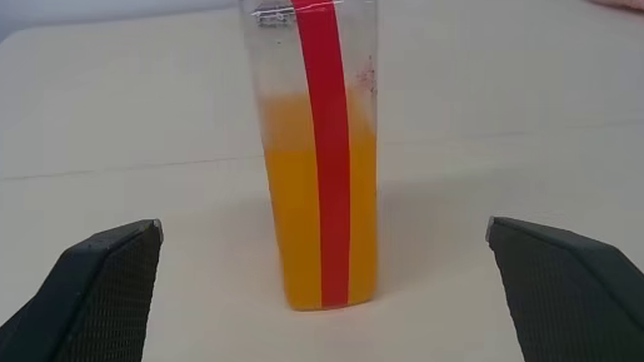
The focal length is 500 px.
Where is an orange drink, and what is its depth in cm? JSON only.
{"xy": [286, 204], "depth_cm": 18.2}
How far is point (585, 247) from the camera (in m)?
0.076
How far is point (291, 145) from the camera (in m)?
0.169
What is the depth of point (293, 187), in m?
0.177
